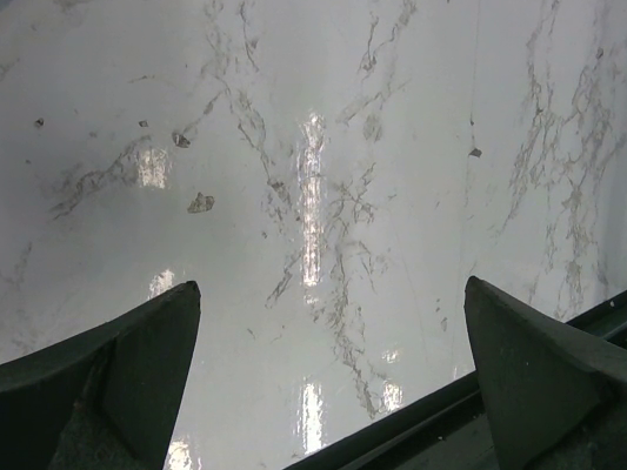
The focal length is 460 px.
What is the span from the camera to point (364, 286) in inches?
9.50

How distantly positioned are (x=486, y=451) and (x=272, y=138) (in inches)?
11.96

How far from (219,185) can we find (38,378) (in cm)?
11.5

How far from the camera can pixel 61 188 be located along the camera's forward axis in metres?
0.15

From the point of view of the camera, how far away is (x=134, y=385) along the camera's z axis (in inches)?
4.11

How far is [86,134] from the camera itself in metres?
0.15

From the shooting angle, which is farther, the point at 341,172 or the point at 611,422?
the point at 341,172

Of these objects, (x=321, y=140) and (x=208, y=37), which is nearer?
(x=208, y=37)

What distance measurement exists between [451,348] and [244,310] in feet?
0.53

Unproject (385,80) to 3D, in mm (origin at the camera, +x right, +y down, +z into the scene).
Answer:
(35, -75, 222)

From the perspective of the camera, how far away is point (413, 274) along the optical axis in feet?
0.86

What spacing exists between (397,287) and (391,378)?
0.06 m

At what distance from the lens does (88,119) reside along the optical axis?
152 millimetres

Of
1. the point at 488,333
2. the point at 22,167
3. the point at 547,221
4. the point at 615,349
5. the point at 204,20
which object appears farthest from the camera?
the point at 547,221

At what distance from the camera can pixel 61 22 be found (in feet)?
0.47

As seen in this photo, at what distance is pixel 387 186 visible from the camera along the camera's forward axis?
0.779 feet

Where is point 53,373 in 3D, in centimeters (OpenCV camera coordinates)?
(-4.4, 2.4, 8.0)

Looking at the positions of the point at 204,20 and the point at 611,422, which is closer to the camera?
the point at 611,422

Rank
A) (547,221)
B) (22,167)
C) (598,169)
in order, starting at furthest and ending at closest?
1. (598,169)
2. (547,221)
3. (22,167)

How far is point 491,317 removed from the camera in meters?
0.12

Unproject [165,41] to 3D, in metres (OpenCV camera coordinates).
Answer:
(-0.051, -0.067, 0.161)

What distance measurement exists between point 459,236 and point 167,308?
20.5cm

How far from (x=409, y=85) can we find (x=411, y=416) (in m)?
0.20
